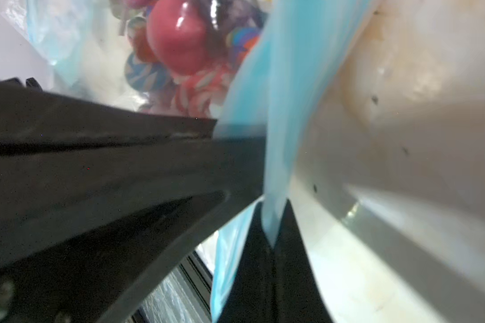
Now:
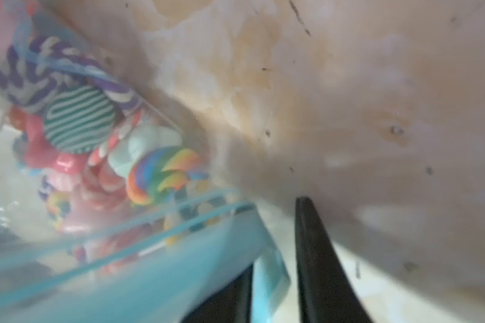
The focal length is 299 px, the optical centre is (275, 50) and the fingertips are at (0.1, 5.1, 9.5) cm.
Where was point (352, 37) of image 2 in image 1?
out of view
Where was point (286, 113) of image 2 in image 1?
[405, 73]
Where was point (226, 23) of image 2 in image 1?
out of view
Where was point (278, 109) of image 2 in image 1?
[392, 69]
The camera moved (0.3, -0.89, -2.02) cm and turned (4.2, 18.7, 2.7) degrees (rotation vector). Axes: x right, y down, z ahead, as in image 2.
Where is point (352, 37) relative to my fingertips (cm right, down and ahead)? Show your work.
In image 1: out of view, so can't triangulate
Depth by eye ≈ 7.9 cm
Right of the camera = (x − centre x) × depth / focal length = (352 − 275) × 7.9 / 299 = 2.0 cm
Down from the camera = (y − centre y) × depth / focal length = (37 − 50) × 7.9 / 299 = -0.3 cm
From the fingertips = (right, down, depth) − fingertips = (2.0, -0.3, 7.9) − (0.1, 5.1, 9.5) = (1.9, -5.4, -1.6) cm
Between the fingers? no
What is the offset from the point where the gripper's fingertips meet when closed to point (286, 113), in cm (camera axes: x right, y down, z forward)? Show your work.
In image 1: (405, 73)
Lens distortion: small, but non-square pixels can throw off triangulation
Depth by eye ≈ 9.5 cm
Right of the camera = (x − centre x) × depth / focal length = (286 − 275) × 9.5 / 299 = 0.3 cm
Down from the camera = (y − centre y) × depth / focal length = (113 − 50) × 9.5 / 299 = 2.0 cm
From the fingertips = (right, down, depth) − fingertips = (0.3, 2.0, 9.5) − (0.1, 5.1, 9.5) = (0.2, -3.1, 0.0) cm
Between the fingers? no
